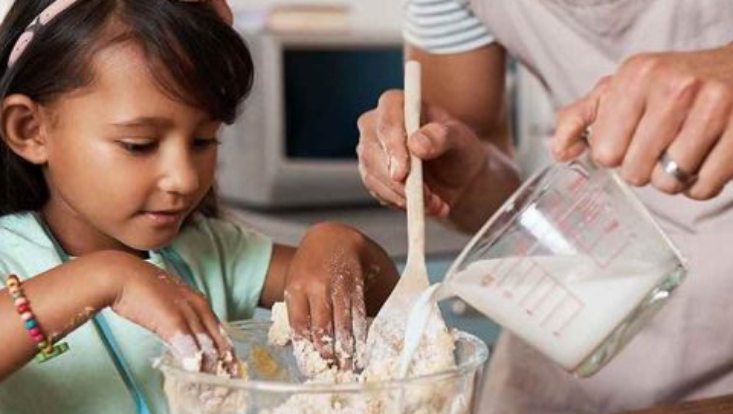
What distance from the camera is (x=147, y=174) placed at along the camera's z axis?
130 centimetres

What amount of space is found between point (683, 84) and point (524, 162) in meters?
1.93

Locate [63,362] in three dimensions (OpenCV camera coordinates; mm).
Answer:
(-276, 141, 1302)

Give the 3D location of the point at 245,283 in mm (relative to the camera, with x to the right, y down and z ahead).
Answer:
(-126, 80, 1468)

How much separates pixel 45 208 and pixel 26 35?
0.59ft

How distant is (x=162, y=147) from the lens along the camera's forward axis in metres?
1.32

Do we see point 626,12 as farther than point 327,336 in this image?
Yes

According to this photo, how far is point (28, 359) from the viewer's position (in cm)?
111

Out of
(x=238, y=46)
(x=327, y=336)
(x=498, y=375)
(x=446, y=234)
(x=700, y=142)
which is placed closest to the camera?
(x=700, y=142)

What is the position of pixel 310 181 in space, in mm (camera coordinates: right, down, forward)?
(-100, -48, 2500)

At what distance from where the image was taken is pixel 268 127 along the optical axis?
2.48 meters

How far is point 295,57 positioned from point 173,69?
3.96 ft

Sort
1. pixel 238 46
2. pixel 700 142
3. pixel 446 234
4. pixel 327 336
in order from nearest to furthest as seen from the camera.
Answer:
pixel 700 142 < pixel 327 336 < pixel 238 46 < pixel 446 234

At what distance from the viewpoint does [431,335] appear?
1.04 m

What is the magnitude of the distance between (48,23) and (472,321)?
108 centimetres

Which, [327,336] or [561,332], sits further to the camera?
[327,336]

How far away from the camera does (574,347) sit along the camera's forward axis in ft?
3.06

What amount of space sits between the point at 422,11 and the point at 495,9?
0.14m

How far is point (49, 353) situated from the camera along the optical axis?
1.13 meters

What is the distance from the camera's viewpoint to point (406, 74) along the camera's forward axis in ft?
3.88

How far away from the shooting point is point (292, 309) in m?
1.21

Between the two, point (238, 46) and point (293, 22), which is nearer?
point (238, 46)

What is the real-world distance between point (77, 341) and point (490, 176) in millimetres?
501
